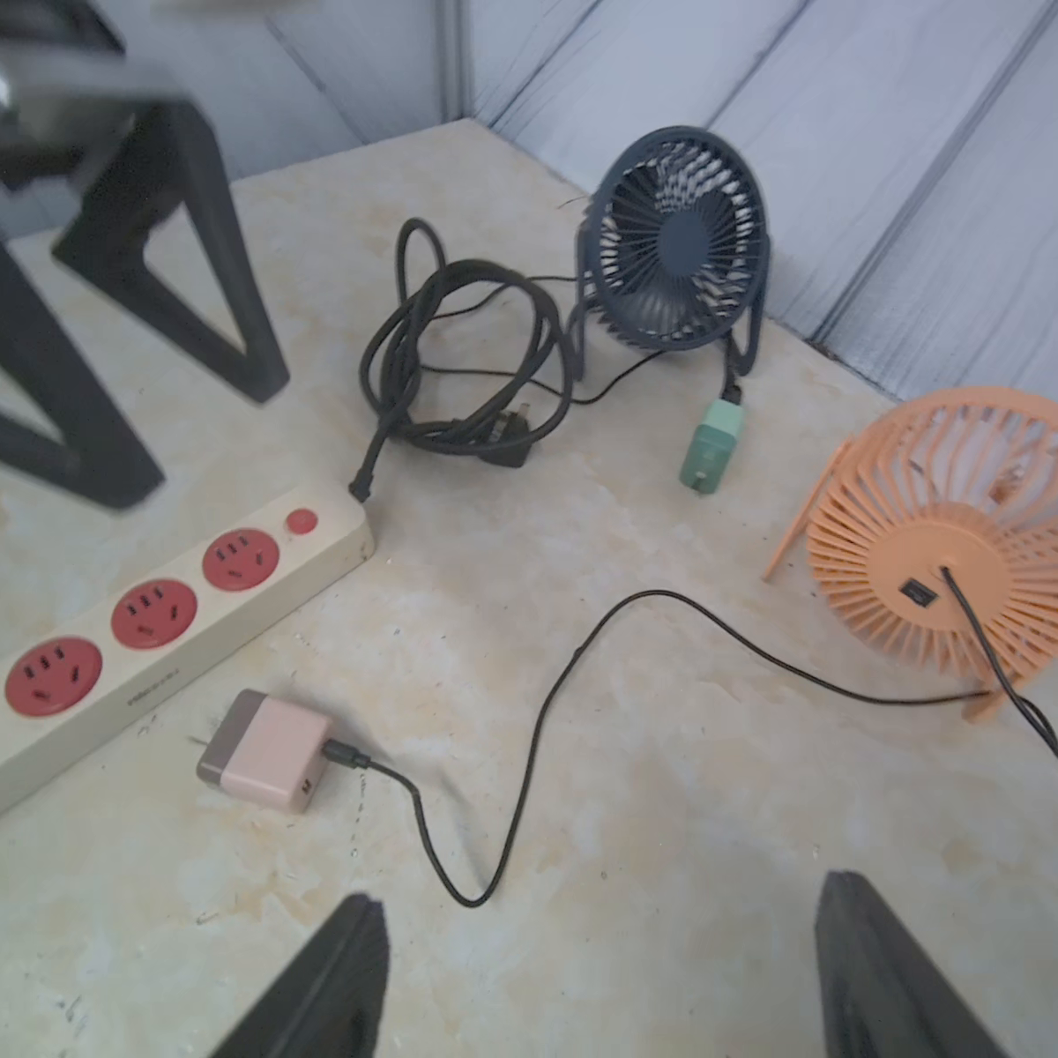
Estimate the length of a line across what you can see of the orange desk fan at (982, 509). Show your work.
True size ≈ 14.2 cm
Opposite edges: (894, 654), (1049, 401)
Apparent size = √((1049 − 894)² + (654 − 401)²) = 297 px
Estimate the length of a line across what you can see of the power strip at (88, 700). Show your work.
True size ≈ 5.1 cm
Opposite edges: (49, 637), (111, 736)
Apparent size = √((111 − 49)² + (736 − 637)²) = 117 px
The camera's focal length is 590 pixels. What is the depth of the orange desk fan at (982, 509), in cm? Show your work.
Depth = focal length × true size / apparent size = 590 × 14.2 / 297 = 28.2 cm
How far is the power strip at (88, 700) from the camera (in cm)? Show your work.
Depth = focal length × true size / apparent size = 590 × 5.1 / 117 = 25.7 cm
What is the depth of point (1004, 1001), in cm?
26.0
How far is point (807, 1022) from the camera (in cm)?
24.9
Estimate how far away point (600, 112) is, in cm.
55.3
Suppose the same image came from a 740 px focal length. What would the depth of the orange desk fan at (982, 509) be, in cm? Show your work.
Depth = focal length × true size / apparent size = 740 × 14.2 / 297 = 35.4 cm
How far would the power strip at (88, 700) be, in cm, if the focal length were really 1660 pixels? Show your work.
Depth = focal length × true size / apparent size = 1660 × 5.1 / 117 = 72.4 cm
